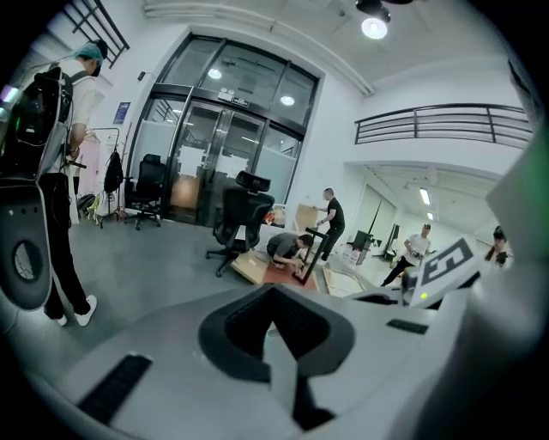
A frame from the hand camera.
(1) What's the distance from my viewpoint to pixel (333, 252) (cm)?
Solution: 351.3 cm
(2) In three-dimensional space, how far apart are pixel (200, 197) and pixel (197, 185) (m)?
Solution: 0.234 m
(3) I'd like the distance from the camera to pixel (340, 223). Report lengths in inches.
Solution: 94.3 in
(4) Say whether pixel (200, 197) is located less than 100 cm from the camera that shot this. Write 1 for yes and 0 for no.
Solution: 0
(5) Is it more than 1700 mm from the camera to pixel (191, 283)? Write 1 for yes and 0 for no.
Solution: 0
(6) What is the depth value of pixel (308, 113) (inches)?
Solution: 100.0 in
